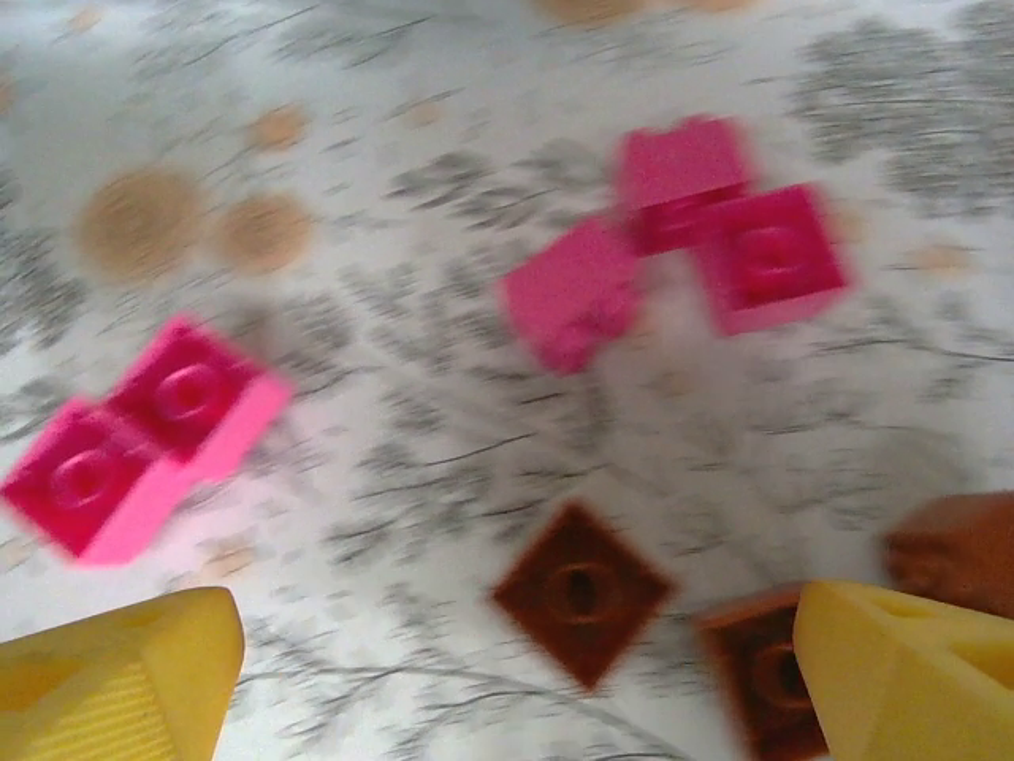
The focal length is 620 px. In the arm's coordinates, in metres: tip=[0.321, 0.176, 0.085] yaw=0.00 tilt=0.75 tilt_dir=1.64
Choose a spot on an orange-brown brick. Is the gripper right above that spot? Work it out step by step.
Orange-brown brick: at (583, 590)
Spot straight below the gripper: (531, 602)
Offset right in the image ≈ 0.012 m
Offset up in the image ≈ 0.002 m
Image right, in the arm's axes = (cos(yaw), sin(yaw)) = (cos(0.00), sin(0.00)) = (1.000, 0.000)
Image up, in the arm's axes = (-sin(yaw), cos(yaw)) = (0.000, 1.000)
Move = offset right × image right + offset up × image up = 0.012 × (1.000, 0.000) + 0.002 × (0.000, 1.000) = (0.012, 0.002) m
Goal = tip + move = (0.321, 0.176) + (0.012, 0.002) = (0.333, 0.178) m
Distance to move = √(0.012² + 0.002²) = 0.012 m
Lined up (within 0.02 m)? 0.012 < 0.02, so yes
